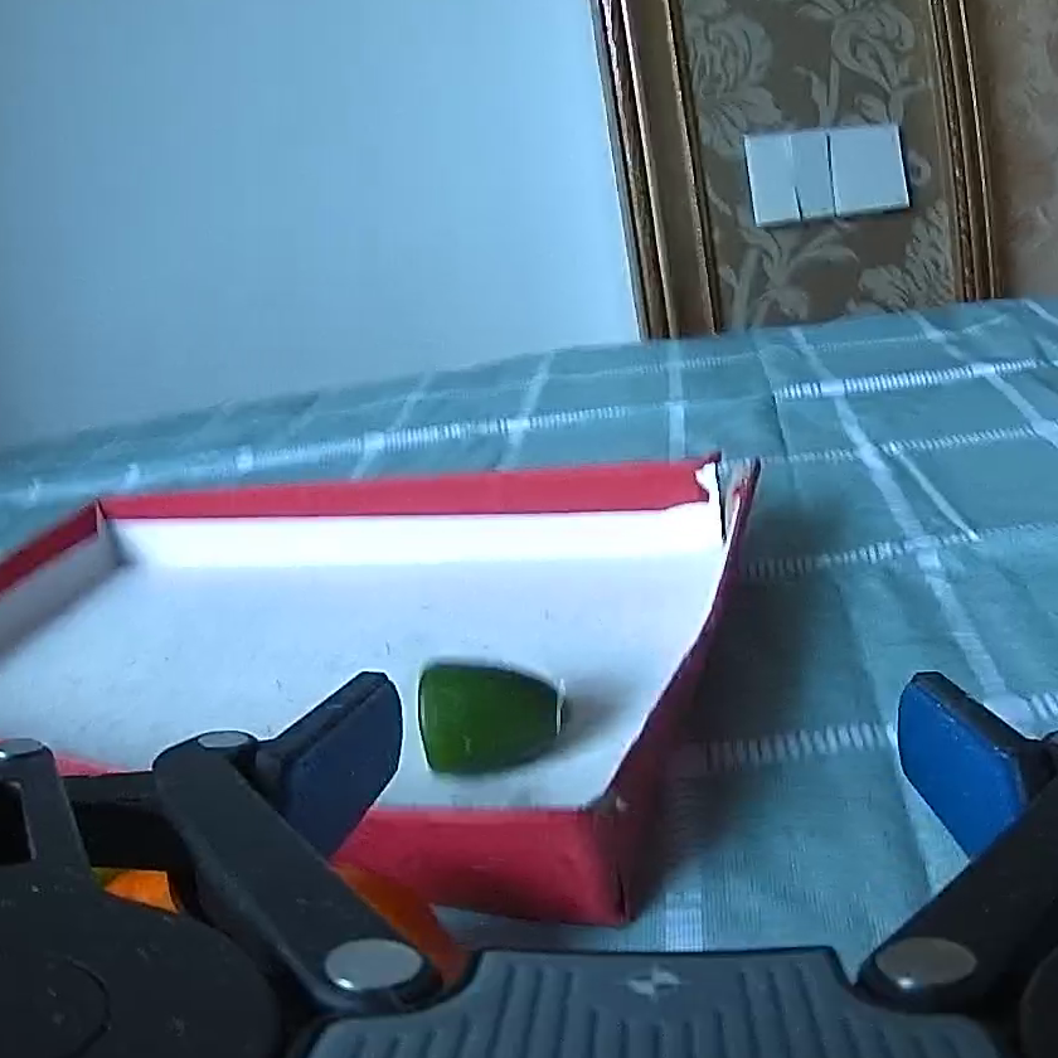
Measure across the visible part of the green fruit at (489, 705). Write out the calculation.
Real span ≈ 2.9 cm
Edges: (489, 665), (489, 771)
Apparent span = 771 − 665 = 106 px
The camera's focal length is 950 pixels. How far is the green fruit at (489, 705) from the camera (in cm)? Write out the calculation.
Distance from the camera = focal length × real span / apparent span = 950 × 2.9 / 106 = 26.0 cm
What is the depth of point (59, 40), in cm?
76.7
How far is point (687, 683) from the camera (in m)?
0.24
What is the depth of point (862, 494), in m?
0.39
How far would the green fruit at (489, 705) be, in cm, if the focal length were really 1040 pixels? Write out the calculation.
Distance from the camera = focal length × real span / apparent span = 1040 × 2.9 / 106 = 28.5 cm
